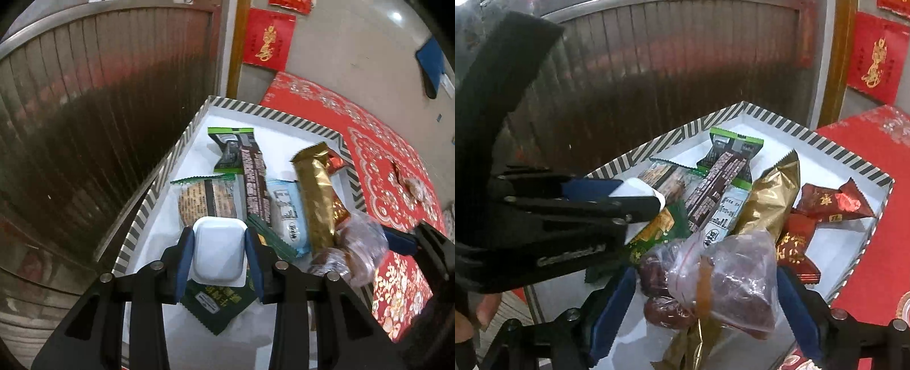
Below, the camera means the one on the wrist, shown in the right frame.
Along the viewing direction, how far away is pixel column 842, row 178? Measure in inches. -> ~8.8in
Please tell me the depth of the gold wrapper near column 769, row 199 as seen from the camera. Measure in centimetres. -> ~15.4cm
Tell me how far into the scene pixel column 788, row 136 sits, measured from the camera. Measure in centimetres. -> ~27.0cm
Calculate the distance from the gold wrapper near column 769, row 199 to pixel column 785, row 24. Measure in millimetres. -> ~500mm
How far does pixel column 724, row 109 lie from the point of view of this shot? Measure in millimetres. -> ~294mm
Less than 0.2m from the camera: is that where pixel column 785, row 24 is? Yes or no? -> no
